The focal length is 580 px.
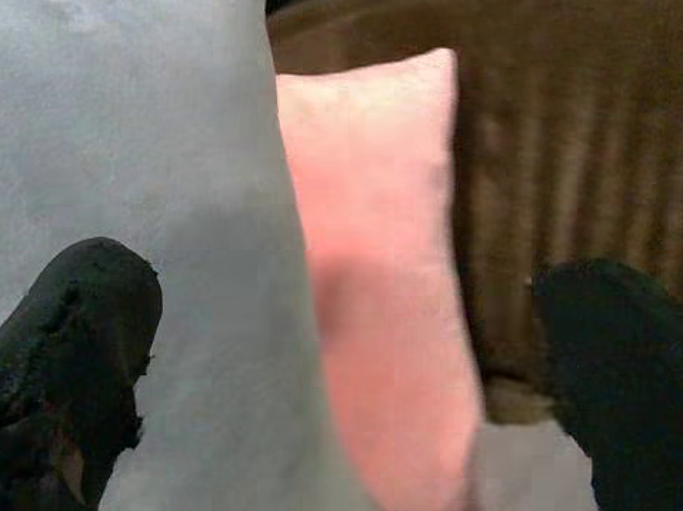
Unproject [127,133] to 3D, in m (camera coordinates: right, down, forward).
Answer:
(-0.067, -0.038, 0.177)

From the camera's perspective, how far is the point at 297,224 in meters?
0.251

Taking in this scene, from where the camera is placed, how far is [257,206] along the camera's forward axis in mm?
219

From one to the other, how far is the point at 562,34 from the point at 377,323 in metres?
0.291

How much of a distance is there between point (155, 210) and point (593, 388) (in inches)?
5.36

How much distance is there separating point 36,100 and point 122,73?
0.028m

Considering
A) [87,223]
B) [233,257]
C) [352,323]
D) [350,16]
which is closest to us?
[87,223]

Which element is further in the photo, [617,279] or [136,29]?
[136,29]

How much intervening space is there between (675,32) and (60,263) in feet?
1.702

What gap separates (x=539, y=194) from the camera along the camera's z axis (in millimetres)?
520

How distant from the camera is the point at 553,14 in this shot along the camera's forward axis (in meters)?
0.500

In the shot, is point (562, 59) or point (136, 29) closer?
point (136, 29)

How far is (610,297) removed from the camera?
0.289ft

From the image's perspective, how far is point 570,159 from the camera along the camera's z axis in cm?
50.4

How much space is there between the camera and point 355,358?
43.9 cm

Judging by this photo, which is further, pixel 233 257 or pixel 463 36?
pixel 463 36

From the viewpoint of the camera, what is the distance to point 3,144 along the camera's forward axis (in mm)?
154

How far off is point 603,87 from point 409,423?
314mm

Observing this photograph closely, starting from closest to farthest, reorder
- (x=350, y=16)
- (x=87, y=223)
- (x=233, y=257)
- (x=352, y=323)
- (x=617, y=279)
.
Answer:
1. (x=617, y=279)
2. (x=87, y=223)
3. (x=233, y=257)
4. (x=352, y=323)
5. (x=350, y=16)

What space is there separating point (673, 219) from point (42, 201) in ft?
1.552

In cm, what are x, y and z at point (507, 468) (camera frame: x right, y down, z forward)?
(11.8, 15.3, 43.7)

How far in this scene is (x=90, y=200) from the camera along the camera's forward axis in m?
0.167

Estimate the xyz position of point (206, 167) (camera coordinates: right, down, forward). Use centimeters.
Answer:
(-4.7, -3.0, 19.7)
